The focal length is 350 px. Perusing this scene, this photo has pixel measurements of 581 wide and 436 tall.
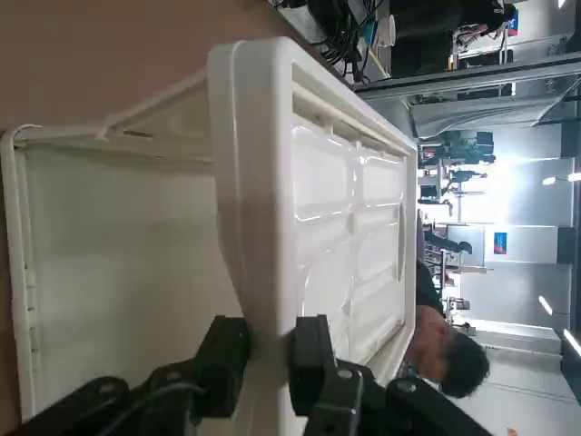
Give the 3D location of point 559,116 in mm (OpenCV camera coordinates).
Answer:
(4564, -1801, 5963)

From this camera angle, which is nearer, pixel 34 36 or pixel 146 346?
pixel 34 36

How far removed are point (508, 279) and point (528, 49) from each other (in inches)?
150.49

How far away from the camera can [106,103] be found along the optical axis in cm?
32.7

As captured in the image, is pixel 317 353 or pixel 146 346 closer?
pixel 317 353

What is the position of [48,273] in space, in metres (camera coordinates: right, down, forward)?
(-0.196, 0.042, 0.278)

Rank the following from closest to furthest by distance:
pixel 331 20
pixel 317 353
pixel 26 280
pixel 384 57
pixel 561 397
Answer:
pixel 317 353
pixel 26 280
pixel 331 20
pixel 384 57
pixel 561 397

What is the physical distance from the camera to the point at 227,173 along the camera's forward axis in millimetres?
116

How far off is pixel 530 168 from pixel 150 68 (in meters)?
7.184

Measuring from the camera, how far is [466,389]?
114.8 centimetres

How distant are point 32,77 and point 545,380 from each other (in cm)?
718.4

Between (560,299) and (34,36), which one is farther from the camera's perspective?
(560,299)

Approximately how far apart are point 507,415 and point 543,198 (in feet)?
11.663

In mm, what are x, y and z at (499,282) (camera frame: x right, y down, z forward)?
(3641, 1079, 6148)

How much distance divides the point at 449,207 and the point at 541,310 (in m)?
2.266

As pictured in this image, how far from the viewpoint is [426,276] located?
1387 mm

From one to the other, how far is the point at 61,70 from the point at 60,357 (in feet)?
0.781

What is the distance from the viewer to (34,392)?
265 mm

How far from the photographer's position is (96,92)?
318 mm

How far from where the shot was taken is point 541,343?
5834 mm

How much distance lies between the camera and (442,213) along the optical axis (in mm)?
6460

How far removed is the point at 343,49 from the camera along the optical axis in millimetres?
856

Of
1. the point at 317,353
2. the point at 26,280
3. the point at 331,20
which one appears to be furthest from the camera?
the point at 331,20
